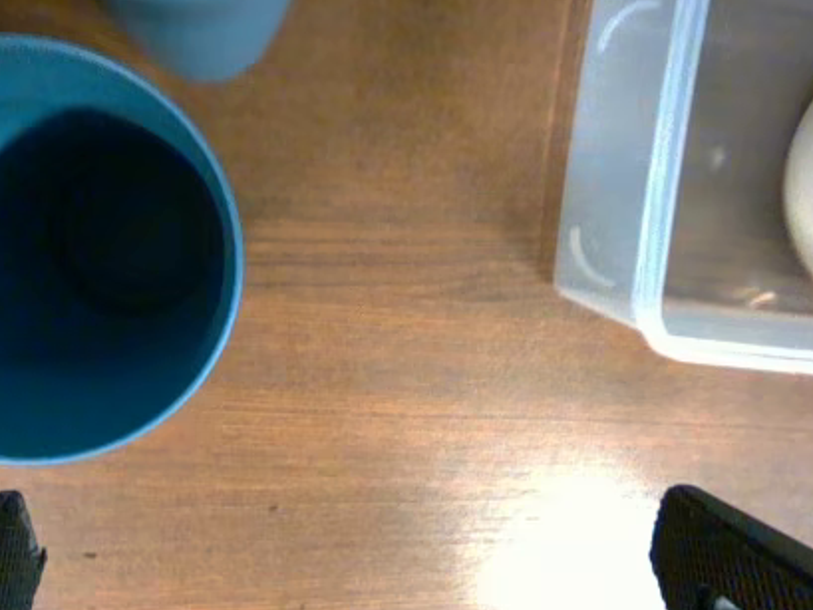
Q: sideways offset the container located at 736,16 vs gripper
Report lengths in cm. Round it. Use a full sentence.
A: Laterally, the container located at 736,16 lies away from the gripper tips by 20 centimeters to the right.
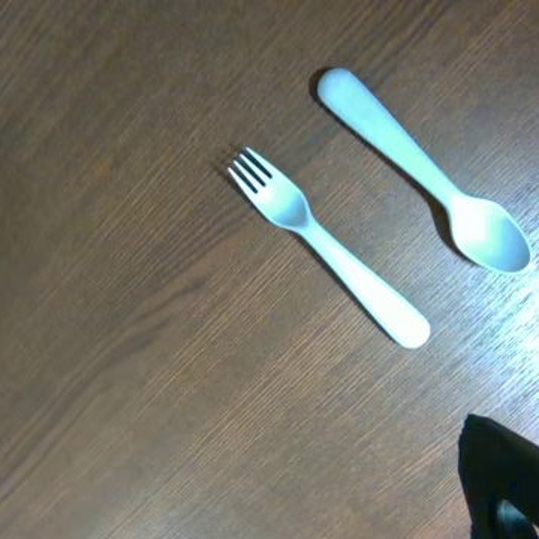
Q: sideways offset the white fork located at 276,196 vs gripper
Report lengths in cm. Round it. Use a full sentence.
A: Laterally, the white fork located at 276,196 lies away from the gripper tips by 4 centimeters to the right.
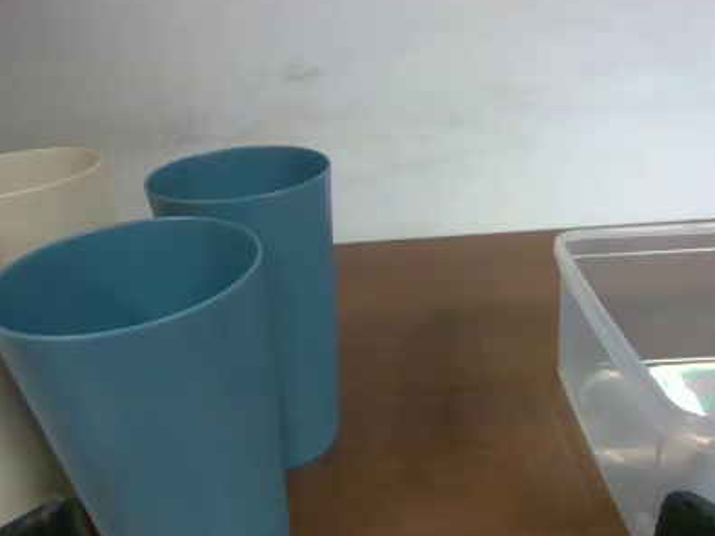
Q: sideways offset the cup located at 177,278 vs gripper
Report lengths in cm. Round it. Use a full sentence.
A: Laterally, the cup located at 177,278 lies away from the gripper tips by 9 centimeters to the left.
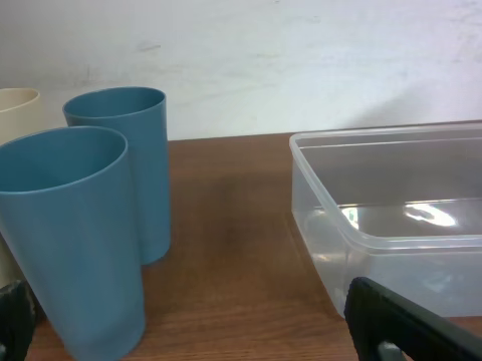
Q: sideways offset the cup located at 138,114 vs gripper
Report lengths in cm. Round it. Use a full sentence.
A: Laterally, the cup located at 138,114 lies away from the gripper tips by 5 centimeters to the left.
